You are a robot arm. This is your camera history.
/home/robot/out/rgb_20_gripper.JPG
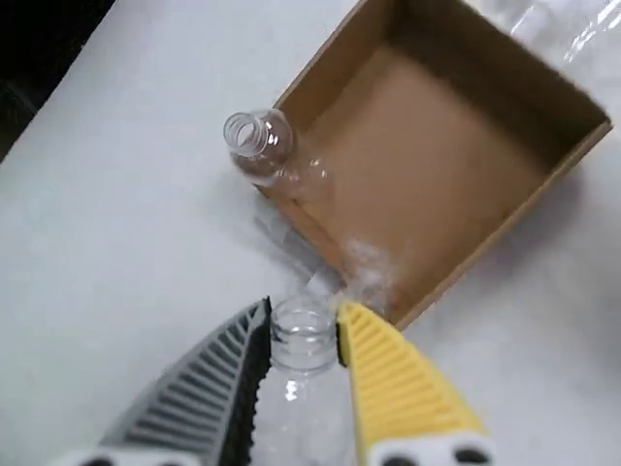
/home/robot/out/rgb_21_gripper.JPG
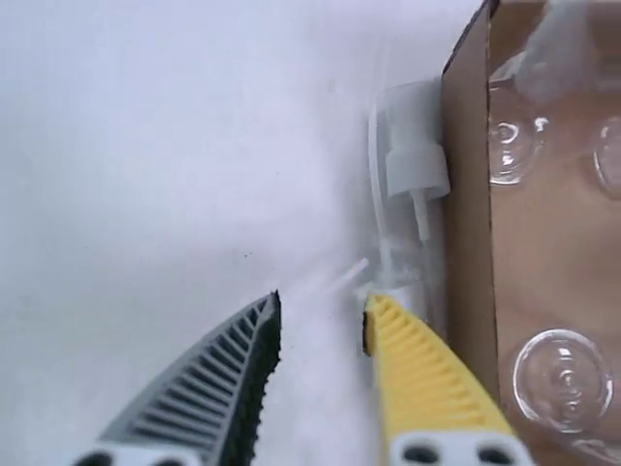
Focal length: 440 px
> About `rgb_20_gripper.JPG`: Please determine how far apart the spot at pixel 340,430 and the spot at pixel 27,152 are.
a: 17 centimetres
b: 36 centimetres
b
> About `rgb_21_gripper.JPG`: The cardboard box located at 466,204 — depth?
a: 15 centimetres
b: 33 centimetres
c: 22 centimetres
a
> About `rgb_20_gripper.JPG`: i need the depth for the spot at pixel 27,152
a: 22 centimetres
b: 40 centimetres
b
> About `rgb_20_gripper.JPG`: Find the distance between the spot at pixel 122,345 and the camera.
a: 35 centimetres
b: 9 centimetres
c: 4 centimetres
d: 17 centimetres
a
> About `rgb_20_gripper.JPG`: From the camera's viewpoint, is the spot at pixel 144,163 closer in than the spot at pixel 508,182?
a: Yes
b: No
b
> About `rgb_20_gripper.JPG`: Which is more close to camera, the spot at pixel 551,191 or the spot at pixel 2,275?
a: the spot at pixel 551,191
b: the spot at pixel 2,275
a
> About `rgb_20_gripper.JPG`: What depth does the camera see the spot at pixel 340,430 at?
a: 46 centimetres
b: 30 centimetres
b
